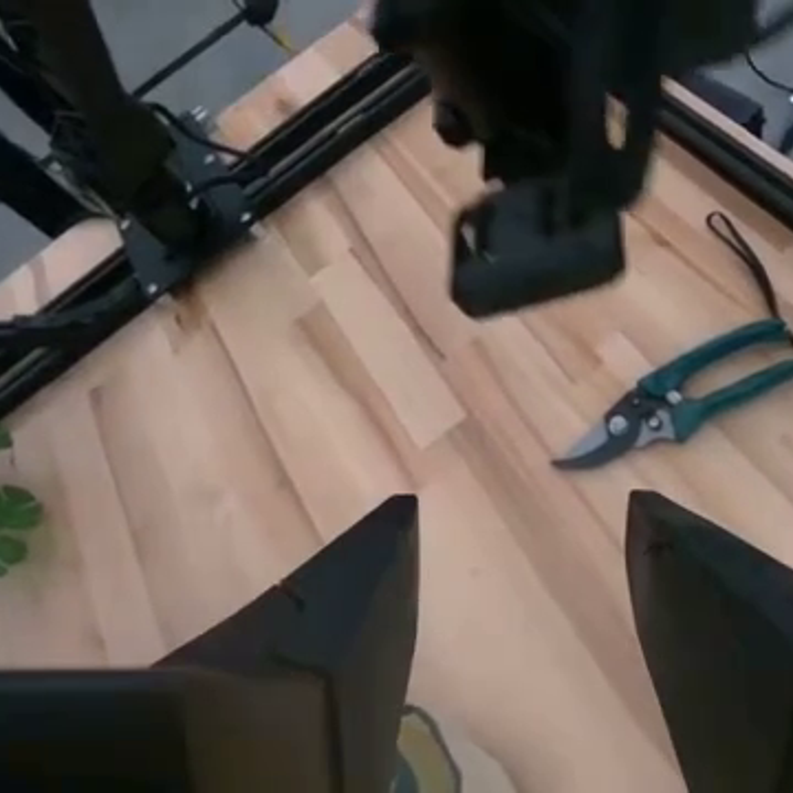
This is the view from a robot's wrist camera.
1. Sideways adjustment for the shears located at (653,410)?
Probably 11.0 centimetres to the right.
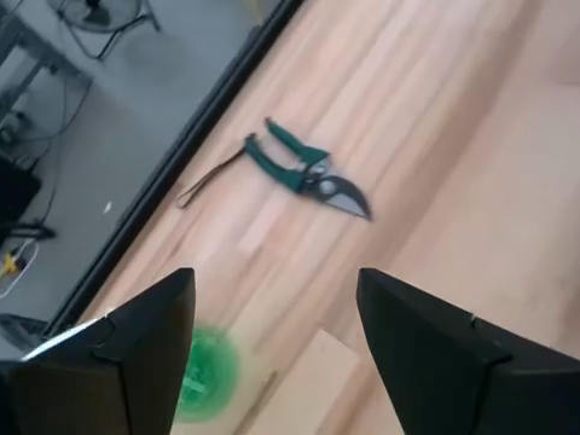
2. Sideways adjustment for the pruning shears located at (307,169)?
Probably 5.1 centimetres to the right.
